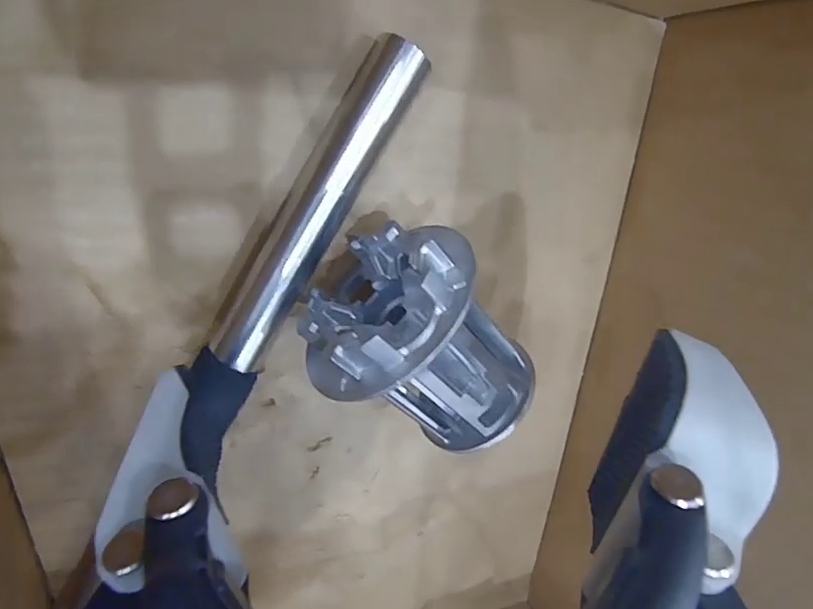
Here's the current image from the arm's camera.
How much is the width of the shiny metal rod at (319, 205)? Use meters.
0.018 meters
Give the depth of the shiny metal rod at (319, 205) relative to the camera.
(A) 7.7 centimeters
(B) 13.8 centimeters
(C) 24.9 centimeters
B
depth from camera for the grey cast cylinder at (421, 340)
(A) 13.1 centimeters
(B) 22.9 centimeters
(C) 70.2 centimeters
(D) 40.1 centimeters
A
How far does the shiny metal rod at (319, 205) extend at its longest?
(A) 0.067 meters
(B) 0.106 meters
B
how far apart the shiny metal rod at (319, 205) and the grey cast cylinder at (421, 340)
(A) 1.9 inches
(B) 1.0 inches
A
